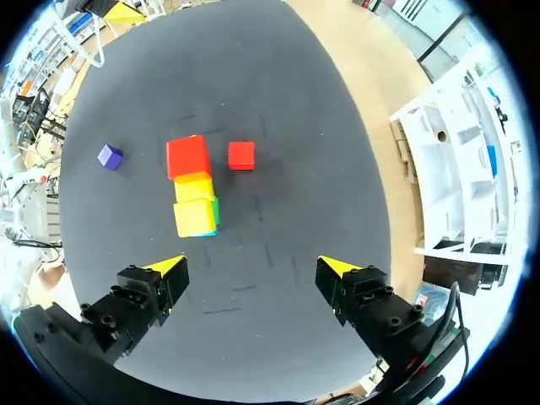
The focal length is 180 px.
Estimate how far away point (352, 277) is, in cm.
7.1
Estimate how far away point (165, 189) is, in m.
0.235
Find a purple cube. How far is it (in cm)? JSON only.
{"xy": [110, 156], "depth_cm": 20.5}
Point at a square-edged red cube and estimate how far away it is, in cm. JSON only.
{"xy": [240, 151], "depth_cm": 21.7}
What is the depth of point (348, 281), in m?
0.068
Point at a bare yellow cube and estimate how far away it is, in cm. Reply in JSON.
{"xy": [194, 215], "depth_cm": 14.7}
